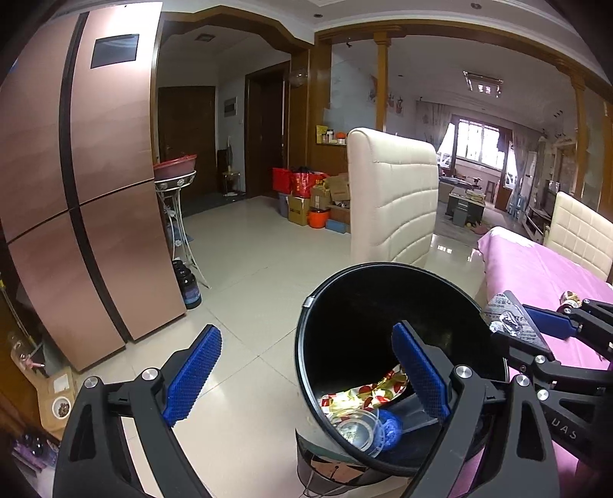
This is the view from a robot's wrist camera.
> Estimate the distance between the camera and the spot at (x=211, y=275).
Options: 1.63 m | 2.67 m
1.63 m
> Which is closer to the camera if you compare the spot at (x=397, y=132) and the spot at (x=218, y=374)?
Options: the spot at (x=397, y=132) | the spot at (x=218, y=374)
the spot at (x=218, y=374)
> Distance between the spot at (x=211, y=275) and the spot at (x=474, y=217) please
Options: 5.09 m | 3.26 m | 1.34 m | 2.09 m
3.26 m
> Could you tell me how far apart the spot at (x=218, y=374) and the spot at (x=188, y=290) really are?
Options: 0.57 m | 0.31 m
0.57 m
